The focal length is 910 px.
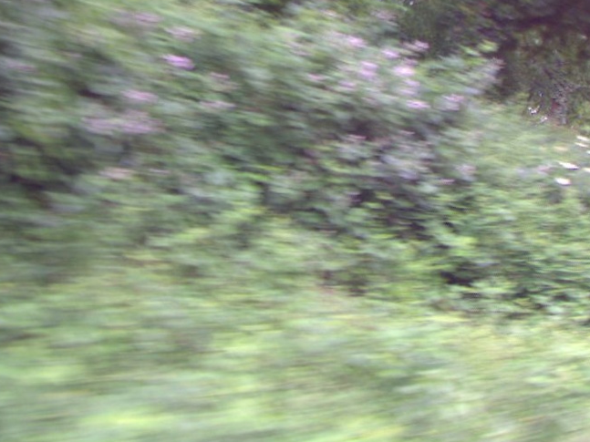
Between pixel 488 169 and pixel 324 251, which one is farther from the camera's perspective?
pixel 488 169

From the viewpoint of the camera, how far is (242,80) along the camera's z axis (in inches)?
366

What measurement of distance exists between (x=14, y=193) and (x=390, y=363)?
10.7ft

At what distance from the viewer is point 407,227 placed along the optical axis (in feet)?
31.9

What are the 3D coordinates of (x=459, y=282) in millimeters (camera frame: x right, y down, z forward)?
(1719, 628, 9937)

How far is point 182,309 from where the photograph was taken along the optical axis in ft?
18.7

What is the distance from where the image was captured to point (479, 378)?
565 centimetres

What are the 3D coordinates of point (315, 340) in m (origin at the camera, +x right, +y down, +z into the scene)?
(0.12, 0.71, 5.64)

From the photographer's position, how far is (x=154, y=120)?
7756 mm

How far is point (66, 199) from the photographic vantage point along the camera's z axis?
687 cm

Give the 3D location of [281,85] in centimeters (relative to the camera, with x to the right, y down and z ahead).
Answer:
(-15, -122, 861)

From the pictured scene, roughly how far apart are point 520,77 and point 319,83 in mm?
27095

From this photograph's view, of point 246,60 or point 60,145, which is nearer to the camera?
point 60,145

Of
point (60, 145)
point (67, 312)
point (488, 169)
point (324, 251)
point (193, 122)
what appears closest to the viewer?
point (67, 312)

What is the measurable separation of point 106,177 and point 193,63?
254 centimetres

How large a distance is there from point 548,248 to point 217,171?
3604 millimetres

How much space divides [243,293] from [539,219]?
15.9ft

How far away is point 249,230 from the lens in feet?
27.7

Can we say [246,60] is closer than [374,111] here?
No

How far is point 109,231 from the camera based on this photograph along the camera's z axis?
6.12 metres

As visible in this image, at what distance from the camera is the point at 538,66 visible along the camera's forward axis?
3769cm

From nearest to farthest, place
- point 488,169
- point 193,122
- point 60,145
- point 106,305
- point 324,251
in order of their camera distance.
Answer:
1. point 106,305
2. point 60,145
3. point 324,251
4. point 193,122
5. point 488,169

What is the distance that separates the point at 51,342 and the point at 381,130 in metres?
5.41
